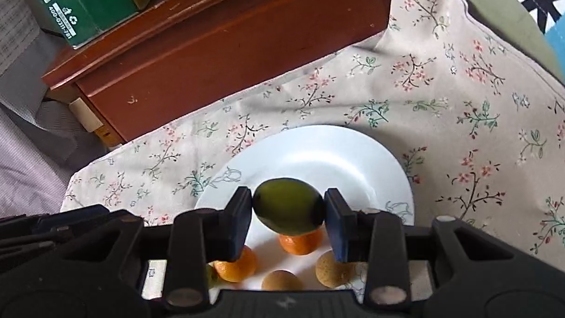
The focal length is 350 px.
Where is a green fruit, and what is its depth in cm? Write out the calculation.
Location: (286, 205)
Opposite edges: (288, 178), (288, 235)
Span in the image = 235 − 178 = 57 px
Physical span ≈ 2.4 cm
Distance from the camera = focal length × physical span / span in the image = 350 × 2.4 / 57 = 14.7 cm
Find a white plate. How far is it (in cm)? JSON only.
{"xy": [343, 159], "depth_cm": 31.1}
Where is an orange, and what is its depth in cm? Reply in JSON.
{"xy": [237, 270], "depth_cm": 24.7}
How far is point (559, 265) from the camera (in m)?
0.168
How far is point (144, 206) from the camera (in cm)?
38.1
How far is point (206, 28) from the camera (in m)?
0.373
